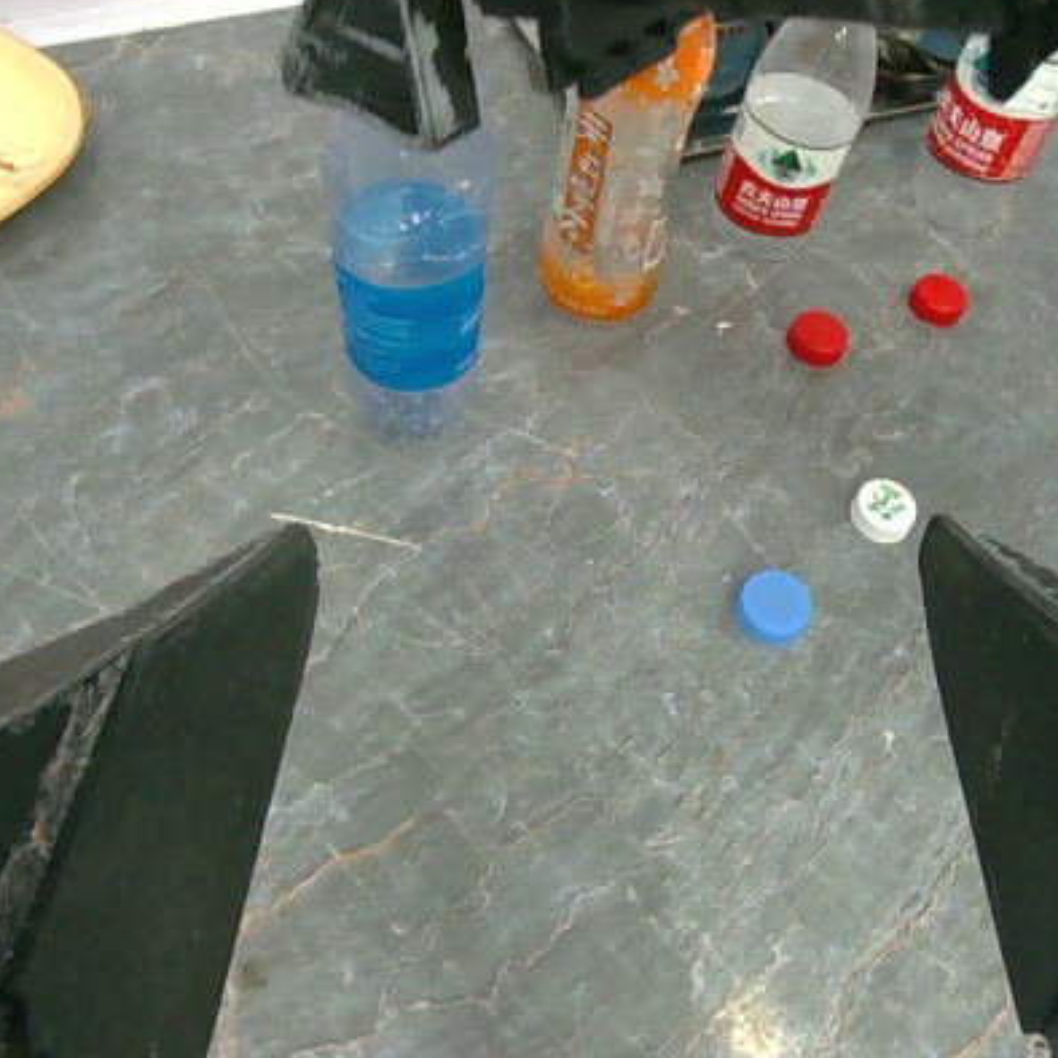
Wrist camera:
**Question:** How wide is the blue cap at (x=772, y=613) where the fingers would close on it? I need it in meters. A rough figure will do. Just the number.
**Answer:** 0.03

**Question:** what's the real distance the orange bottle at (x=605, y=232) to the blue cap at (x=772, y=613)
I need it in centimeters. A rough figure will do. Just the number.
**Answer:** 19

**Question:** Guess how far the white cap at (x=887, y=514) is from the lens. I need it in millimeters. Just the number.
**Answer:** 503

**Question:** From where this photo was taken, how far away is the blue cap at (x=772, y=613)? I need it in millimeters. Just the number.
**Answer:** 461

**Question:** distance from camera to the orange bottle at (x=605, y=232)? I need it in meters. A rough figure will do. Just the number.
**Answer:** 0.50

